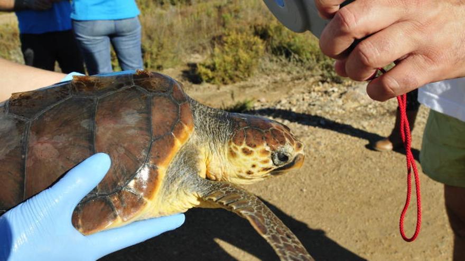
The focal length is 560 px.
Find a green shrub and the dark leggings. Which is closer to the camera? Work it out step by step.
Green shrub: pixel (232, 58), depth ≈ 476.7 cm
Dark leggings: pixel (52, 51), depth ≈ 339.0 cm
Depths: 339.0 < 476.7
Answer: dark leggings
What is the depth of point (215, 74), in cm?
471.5
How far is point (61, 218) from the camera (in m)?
1.816
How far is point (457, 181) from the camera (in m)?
2.189
